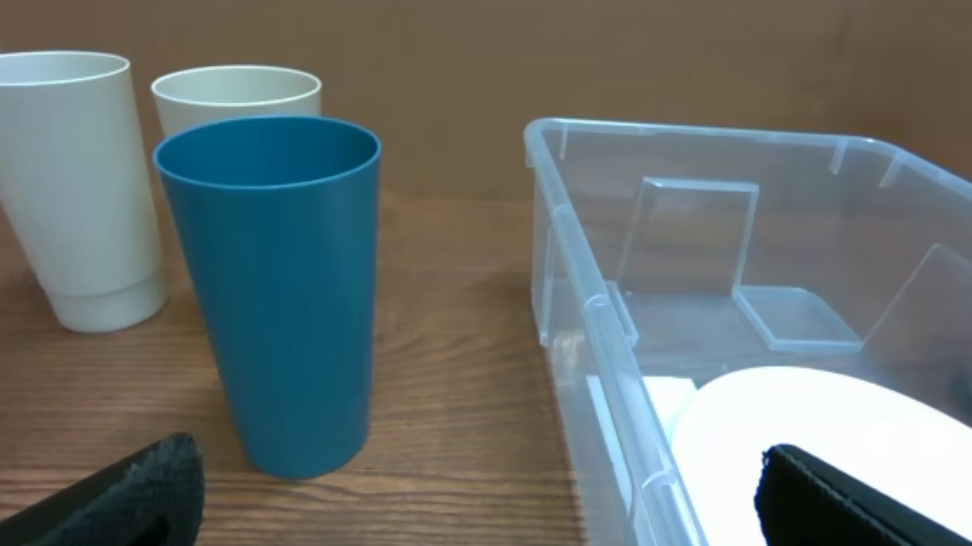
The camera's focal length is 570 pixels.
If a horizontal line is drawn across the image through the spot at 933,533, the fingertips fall above it.
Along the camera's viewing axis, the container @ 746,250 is 458 mm out.
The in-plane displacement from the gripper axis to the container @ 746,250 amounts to 211 mm right and 120 mm down.
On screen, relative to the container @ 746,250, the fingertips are lower.
